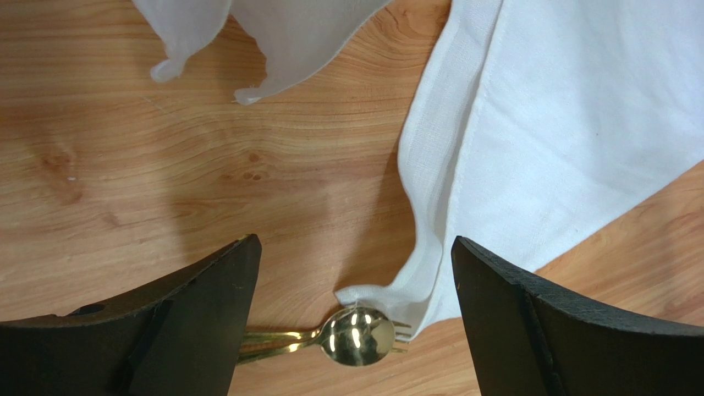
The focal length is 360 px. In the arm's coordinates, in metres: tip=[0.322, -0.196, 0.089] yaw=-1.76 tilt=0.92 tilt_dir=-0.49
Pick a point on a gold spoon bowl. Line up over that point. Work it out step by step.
Gold spoon bowl: pixel (357, 337)
Spot straight below the gripper: (310, 229)
Offset right in the image ≈ 0.031 m
Offset up in the image ≈ -0.070 m
Image right, in the arm's axes = (cos(yaw), sin(yaw)) = (cos(-1.76), sin(-1.76)) = (-0.188, -0.982)
Image up, in the arm's axes = (-sin(yaw), cos(yaw)) = (0.982, -0.188)
Move = offset right · image right + offset up · image up = 0.031 · (-0.188, -0.982) + (-0.070) · (0.982, -0.188) = (-0.075, -0.017) m
Target = tip + move = (0.322, -0.196) + (-0.075, -0.017) = (0.247, -0.213) m
Distance to move = √((-0.075)² + (-0.017)²) = 0.077 m
Lined up before the move (within 0.02 m)? 0.077 ≥ 0.02, so no
